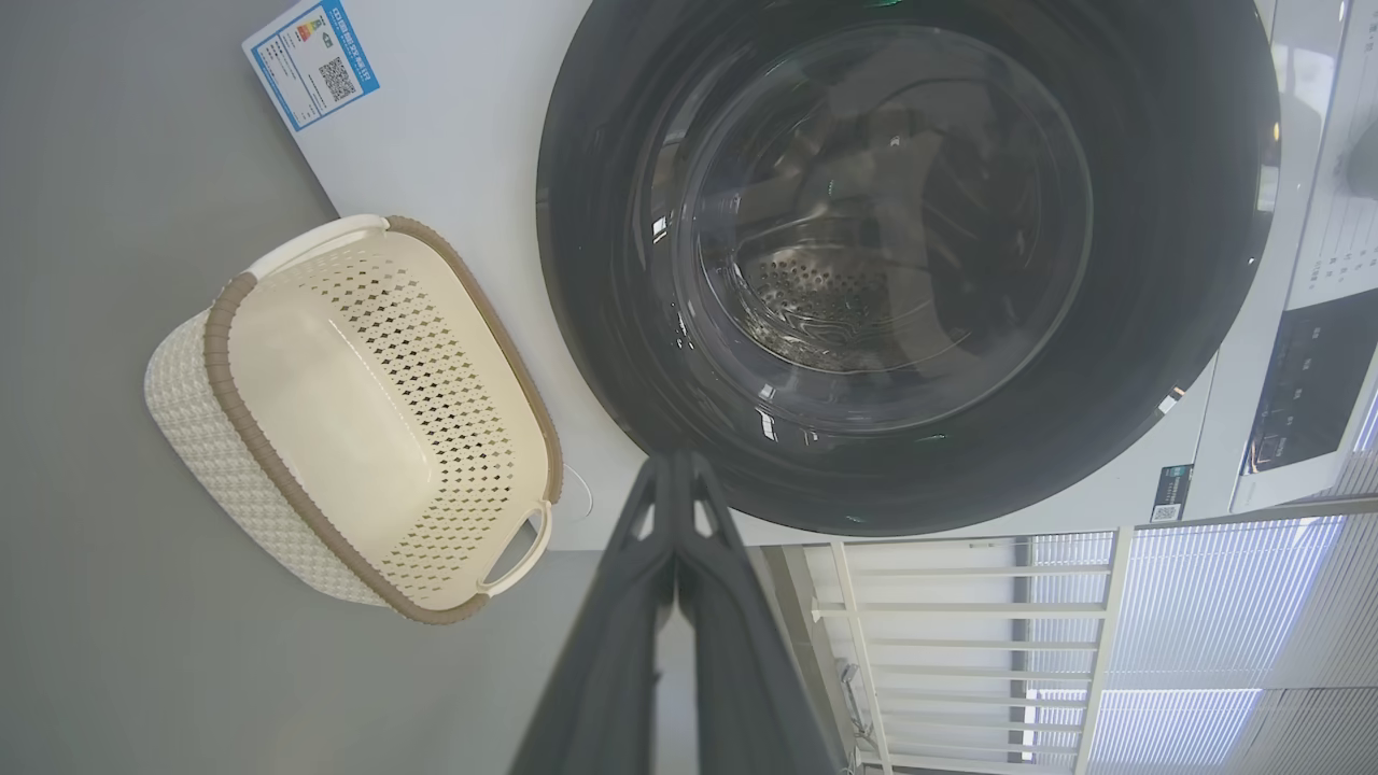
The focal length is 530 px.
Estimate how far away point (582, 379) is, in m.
0.493
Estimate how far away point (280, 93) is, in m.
0.404
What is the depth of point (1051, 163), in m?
0.325
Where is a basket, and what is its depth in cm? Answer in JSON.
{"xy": [347, 410], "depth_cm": 46.4}
